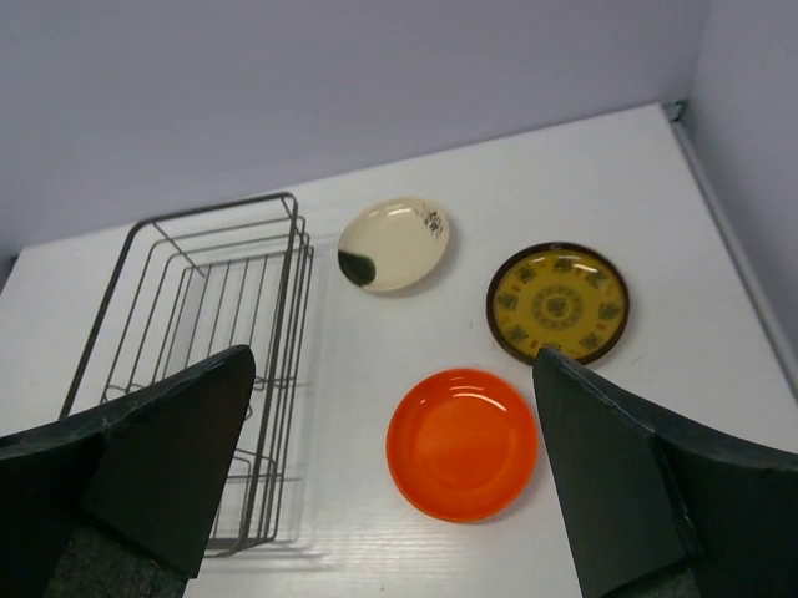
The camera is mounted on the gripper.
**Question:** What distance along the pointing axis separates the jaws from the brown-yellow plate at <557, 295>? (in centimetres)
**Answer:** 27.2 centimetres.

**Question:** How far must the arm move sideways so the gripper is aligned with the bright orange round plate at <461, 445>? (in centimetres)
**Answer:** Right 5.8 centimetres.

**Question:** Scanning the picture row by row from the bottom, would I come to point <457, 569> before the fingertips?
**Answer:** Yes.

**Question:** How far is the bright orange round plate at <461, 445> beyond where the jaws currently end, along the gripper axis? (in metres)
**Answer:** 0.122 metres.

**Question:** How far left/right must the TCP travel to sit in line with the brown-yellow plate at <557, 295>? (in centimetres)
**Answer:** Right 16.9 centimetres.

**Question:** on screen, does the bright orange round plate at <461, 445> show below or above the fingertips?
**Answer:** Below.

